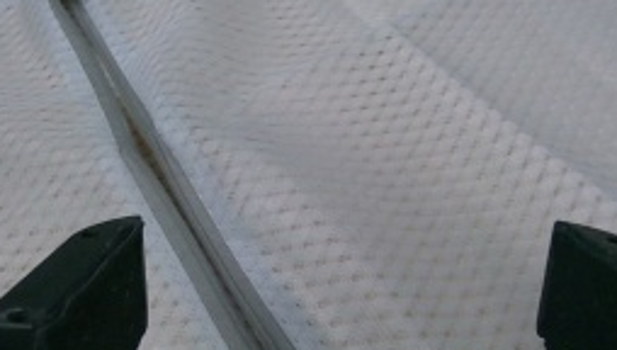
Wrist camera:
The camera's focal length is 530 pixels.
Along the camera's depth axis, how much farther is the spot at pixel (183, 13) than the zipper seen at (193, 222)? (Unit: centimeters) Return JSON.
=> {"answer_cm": 6.1}
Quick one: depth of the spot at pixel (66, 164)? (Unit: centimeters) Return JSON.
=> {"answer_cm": 19.7}
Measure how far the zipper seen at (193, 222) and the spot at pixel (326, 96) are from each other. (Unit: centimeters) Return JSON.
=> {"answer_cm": 7.2}
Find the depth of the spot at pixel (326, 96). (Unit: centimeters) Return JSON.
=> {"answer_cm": 20.9}
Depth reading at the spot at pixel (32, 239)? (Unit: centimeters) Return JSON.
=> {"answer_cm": 18.0}
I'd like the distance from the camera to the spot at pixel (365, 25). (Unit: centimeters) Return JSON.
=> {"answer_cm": 23.0}
